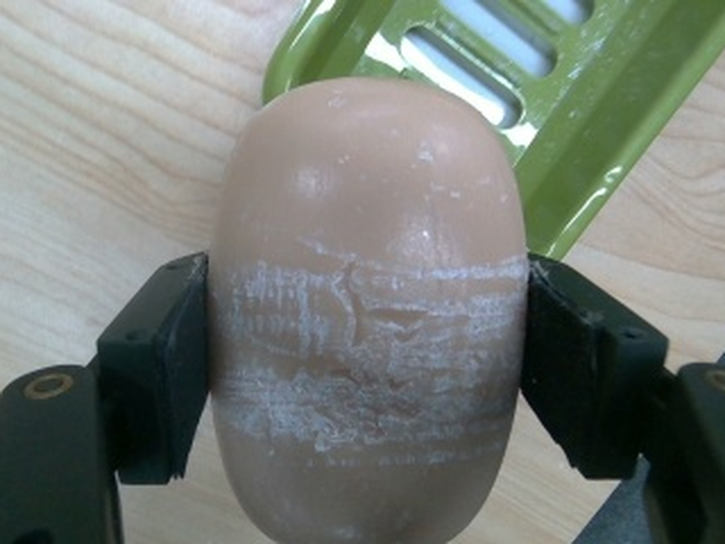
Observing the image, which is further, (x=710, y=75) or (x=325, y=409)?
(x=710, y=75)

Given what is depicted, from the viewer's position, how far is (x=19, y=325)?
0.16m

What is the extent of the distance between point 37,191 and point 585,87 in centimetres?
17.3

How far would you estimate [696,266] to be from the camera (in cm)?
18.5

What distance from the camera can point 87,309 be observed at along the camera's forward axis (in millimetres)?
162

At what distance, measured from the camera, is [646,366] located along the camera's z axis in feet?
0.23

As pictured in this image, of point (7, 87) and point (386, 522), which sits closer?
point (386, 522)

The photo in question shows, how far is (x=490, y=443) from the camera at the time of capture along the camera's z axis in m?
0.09

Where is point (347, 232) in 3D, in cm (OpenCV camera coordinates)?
(-0.2, -0.6, 7.4)

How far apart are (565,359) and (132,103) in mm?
136

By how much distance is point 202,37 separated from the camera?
137mm

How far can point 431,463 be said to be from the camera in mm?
81

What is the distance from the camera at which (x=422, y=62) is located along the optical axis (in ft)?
0.49

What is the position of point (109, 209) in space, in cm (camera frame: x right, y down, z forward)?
(-8.2, -2.0, 15.4)

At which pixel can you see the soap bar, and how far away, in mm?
(368, 307), 74 mm

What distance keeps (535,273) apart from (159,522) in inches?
6.99

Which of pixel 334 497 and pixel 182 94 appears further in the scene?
pixel 182 94

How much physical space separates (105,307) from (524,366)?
137 mm
